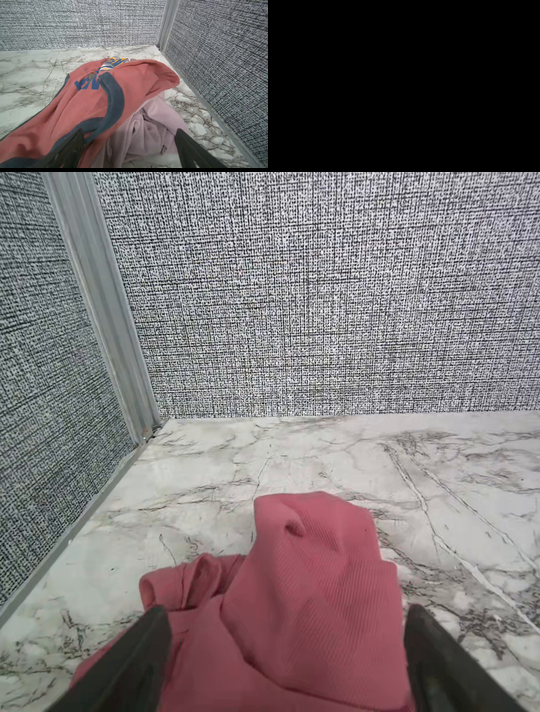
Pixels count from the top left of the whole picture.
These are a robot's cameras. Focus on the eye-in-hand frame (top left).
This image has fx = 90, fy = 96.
Approach-axis distance from fingertips to the salmon garment seen at column 65, row 116, please. Use cm.
Answer: Approximately 3.1 centimeters
Which way is the salmon garment seen at column 65, row 116, left or right of the gripper jaws?
Answer: Left
Gripper needs to go left or right to reach the pale pink fabric seen at column 156, row 120?
Answer: Right
What distance separates the pale pink fabric seen at column 156, row 120 from the camera? Use cm.
Answer: Approximately 15.5 centimeters
